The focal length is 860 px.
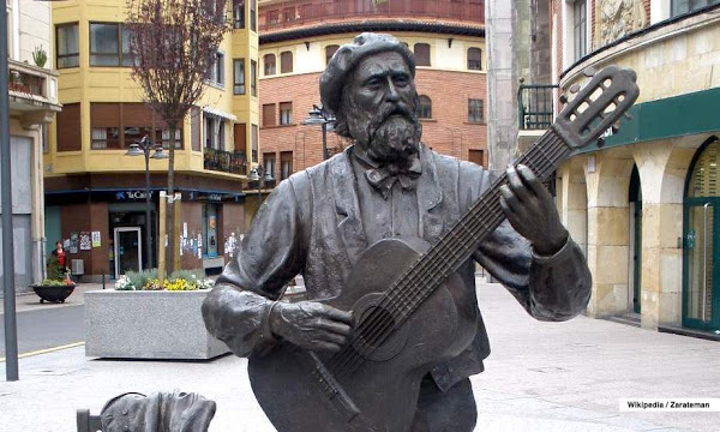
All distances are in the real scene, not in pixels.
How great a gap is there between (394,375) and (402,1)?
47.2m

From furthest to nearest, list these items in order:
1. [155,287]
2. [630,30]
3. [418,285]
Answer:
[630,30], [155,287], [418,285]

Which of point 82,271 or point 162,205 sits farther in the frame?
point 82,271

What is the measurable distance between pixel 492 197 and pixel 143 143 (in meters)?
26.0

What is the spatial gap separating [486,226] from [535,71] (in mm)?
22632

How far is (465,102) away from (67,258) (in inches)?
1012

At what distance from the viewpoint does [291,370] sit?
7.70 ft

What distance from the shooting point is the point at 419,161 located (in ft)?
8.07

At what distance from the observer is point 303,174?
2.60 meters

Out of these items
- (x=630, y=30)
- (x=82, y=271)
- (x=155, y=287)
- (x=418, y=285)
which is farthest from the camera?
(x=82, y=271)

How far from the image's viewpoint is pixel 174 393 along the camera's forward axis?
108 inches

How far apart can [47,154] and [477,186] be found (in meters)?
32.4

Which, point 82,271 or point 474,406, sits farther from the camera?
point 82,271

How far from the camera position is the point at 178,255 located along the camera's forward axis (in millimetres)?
12359

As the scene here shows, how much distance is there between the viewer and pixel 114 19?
32156 mm

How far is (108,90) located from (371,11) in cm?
1997

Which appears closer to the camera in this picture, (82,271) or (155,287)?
(155,287)

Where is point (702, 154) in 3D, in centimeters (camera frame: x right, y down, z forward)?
(508, -92, 1273)

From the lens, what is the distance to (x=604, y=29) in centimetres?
1512

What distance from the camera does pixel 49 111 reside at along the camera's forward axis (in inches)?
998

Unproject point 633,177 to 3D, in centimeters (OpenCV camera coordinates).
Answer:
(493, -70, 1551)

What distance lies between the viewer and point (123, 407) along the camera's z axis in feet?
9.02

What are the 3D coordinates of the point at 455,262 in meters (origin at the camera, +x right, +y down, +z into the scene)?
(0.25, 0.12, 2.26)
